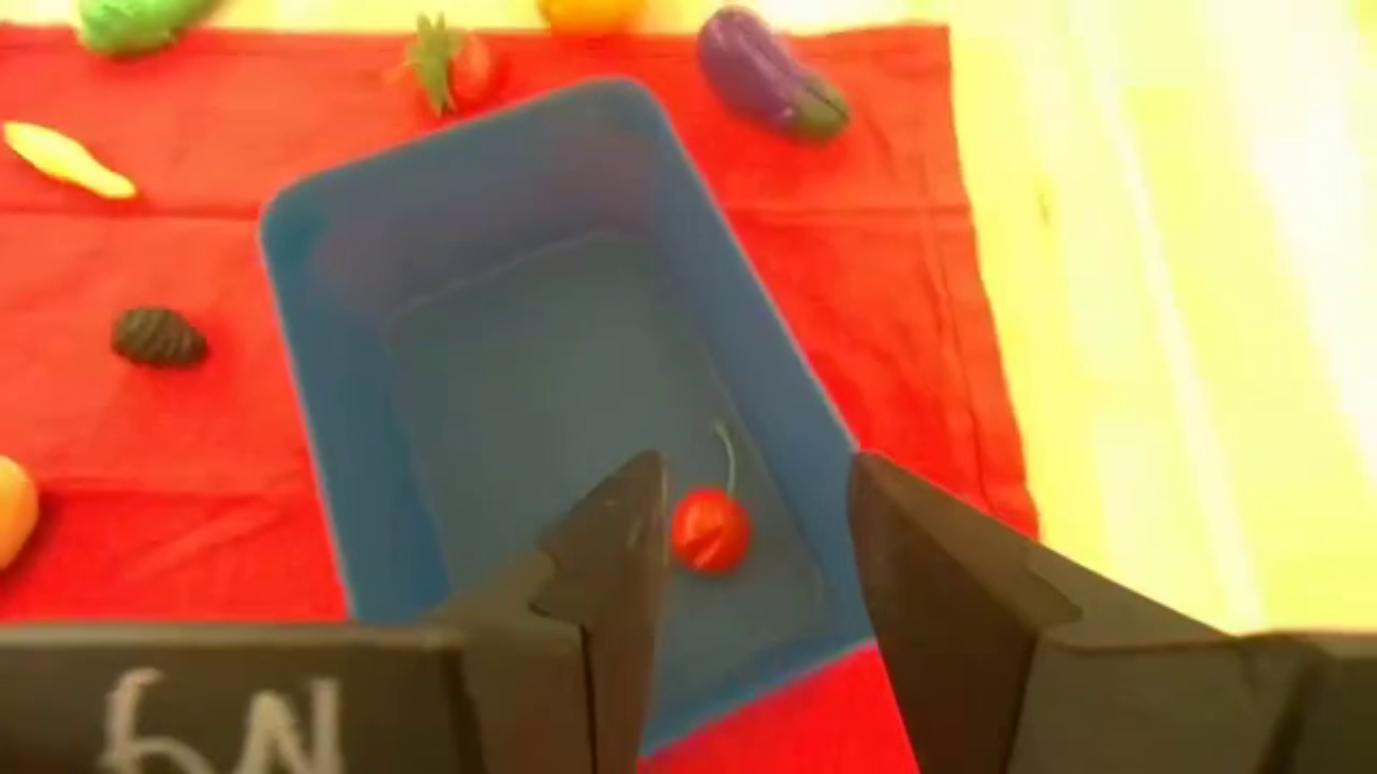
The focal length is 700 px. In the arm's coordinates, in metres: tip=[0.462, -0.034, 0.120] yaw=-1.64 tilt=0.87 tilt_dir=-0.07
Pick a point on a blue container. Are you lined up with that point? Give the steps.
Blue container: at (532, 323)
Going straight down, the gripper lands at: (719, 637)
Error right in the image ≈ -0.069 m
Error up in the image ≈ 0.113 m
Image right, in the arm's axes = (cos(yaw), sin(yaw)) = (cos(-1.64), sin(-1.64)) = (-0.069, -0.998)
Image up, in the arm's axes = (-sin(yaw), cos(yaw)) = (0.998, -0.069)
Move = error right × image right + error up × image up = -0.069 × (-0.069, -0.998) + 0.113 × (0.998, -0.069) = (0.118, 0.061) m
New position = tip + move = (0.462, -0.034) + (0.118, 0.061) = (0.580, 0.027) m
Distance to move = √(0.118² + 0.061²) = 0.133 m
Lined up (within 0.02 m)? 0.133 ≥ 0.02, so no
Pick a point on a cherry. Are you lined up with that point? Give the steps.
Cherry: at (711, 525)
Going straight down, the gripper lands at: (719, 637)
Error right in the image ≈ -0.003 m
Error up in the image ≈ 0.030 m
Image right, in the arm's axes = (cos(yaw), sin(yaw)) = (cos(-1.64), sin(-1.64)) = (-0.069, -0.998)
Image up, in the arm's axes = (-sin(yaw), cos(yaw)) = (0.998, -0.069)
Move = error right × image right + error up × image up = -0.003 × (-0.069, -0.998) + 0.030 × (0.998, -0.069) = (0.030, 0.001) m
New position = tip + move = (0.462, -0.034) + (0.030, 0.001) = (0.492, -0.033) m
Distance to move = √(0.030² + 0.001²) = 0.030 m
Lined up (within 0.02 m)? 0.030 ≥ 0.02, so no
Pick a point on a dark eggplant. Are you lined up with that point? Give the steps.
Dark eggplant: at (767, 87)
Going straight down, the gripper lands at: (719, 637)
Error right in the image ≈ 0.023 m
Error up in the image ≈ 0.209 m
Image right, in the arm's axes = (cos(yaw), sin(yaw)) = (cos(-1.64), sin(-1.64)) = (-0.069, -0.998)
Image up, in the arm's axes = (-sin(yaw), cos(yaw)) = (0.998, -0.069)
Move = error right × image right + error up × image up = 0.023 × (-0.069, -0.998) + 0.209 × (0.998, -0.069) = (0.207, -0.037) m
New position = tip + move = (0.462, -0.034) + (0.207, -0.037) = (0.669, -0.071) m
Distance to move = √(0.207² + (-0.037)²) = 0.210 m
Lined up (within 0.02 m)? 0.210 ≥ 0.02, so no
